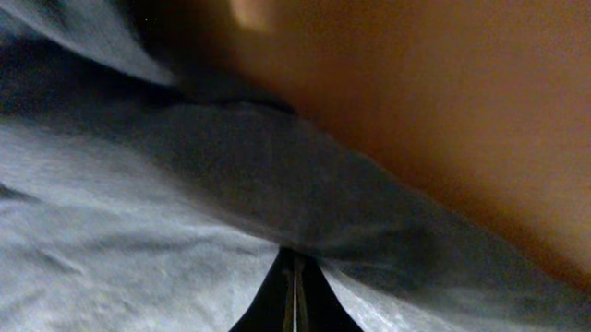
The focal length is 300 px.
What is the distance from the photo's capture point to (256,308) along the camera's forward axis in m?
0.06

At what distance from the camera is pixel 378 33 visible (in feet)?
0.22

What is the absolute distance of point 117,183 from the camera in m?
0.10

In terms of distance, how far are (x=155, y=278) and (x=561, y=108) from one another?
0.14 m

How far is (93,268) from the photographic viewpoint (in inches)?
4.69

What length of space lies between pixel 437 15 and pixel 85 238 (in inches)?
5.35

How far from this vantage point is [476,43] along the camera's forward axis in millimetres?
63

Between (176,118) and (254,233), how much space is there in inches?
1.80

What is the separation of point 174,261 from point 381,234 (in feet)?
0.25

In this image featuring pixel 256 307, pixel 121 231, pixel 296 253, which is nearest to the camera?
pixel 256 307

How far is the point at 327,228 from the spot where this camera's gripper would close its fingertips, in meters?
0.02

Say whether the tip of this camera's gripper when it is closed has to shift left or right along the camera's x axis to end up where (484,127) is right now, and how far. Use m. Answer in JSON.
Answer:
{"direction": "right", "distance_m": 0.046}

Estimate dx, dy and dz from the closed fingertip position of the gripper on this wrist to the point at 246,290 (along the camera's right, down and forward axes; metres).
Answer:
(-0.017, 0.012, 0.015)

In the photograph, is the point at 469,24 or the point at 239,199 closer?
the point at 469,24

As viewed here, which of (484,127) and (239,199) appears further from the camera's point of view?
(239,199)

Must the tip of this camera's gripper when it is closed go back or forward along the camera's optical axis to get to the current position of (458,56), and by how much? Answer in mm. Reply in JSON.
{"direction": "back", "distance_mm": 30}

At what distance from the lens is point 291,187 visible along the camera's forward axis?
0.311 feet

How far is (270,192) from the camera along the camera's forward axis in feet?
0.32

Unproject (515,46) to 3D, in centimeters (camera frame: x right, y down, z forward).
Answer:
(4.7, -2.5, 6.2)

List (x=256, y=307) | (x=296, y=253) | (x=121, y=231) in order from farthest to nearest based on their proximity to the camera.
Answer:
(x=121, y=231)
(x=296, y=253)
(x=256, y=307)

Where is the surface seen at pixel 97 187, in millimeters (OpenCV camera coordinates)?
(-69, 8, 104)

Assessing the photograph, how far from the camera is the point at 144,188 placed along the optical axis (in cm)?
10.2

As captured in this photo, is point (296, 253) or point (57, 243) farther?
point (57, 243)

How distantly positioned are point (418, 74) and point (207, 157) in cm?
6.5

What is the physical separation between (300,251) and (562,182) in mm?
70

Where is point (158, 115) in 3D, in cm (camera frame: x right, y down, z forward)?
(-4.3, -1.6, 9.6)

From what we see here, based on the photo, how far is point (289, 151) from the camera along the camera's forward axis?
0.09m
